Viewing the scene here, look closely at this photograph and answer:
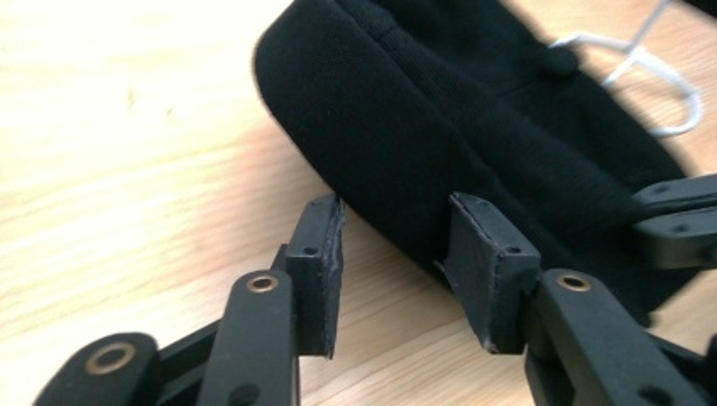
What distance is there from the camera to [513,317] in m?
0.076

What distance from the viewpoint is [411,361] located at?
157mm

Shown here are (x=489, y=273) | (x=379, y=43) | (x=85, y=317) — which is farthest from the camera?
(x=85, y=317)

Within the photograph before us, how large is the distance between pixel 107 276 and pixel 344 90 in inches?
5.42

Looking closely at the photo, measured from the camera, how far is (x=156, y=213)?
7.17 inches

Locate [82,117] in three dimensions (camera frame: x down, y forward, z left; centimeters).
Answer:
(-5.0, 21.3, 16.2)

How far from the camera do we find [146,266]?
165 millimetres

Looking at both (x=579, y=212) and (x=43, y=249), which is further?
(x=43, y=249)

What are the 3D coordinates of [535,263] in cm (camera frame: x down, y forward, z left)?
(1.2, 7.2, -3.5)

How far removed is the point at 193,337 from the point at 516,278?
0.202 feet

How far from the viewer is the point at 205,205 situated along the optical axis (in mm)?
190

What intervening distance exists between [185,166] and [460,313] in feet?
0.538

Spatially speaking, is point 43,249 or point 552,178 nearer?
point 552,178

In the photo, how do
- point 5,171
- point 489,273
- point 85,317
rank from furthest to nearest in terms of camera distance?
point 5,171, point 85,317, point 489,273

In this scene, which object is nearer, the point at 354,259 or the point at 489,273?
the point at 489,273

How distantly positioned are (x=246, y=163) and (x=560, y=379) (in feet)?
0.610

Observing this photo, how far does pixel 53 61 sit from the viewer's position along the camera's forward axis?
0.780 feet

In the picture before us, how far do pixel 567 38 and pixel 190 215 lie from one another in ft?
1.288

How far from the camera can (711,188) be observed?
97 millimetres

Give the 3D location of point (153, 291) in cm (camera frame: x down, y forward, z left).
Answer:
(3.9, 15.9, 9.0)

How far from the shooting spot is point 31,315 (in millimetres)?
146

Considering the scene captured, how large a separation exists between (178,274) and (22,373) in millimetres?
60

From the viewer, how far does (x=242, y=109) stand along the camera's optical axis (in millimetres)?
238
